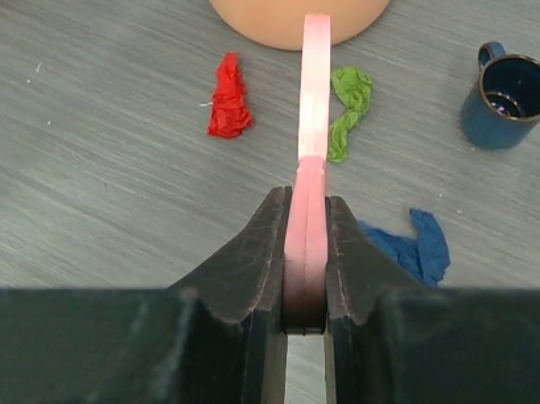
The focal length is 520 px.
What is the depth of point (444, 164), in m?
0.48
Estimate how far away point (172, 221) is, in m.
0.46
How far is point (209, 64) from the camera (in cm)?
52.5
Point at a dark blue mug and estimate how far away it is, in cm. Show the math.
Position in the image: (512, 95)
Endpoints: (494, 148), (522, 56)
Size in the image = sqrt((522 - 494)**2 + (148 - 56)**2) = 96 px
True size ~ 8.5 cm
Distance = focal length * true size / size in the image = 520 * 8.5 / 96 = 46.0 cm
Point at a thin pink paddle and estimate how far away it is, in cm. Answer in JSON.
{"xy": [304, 285], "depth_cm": 10.3}
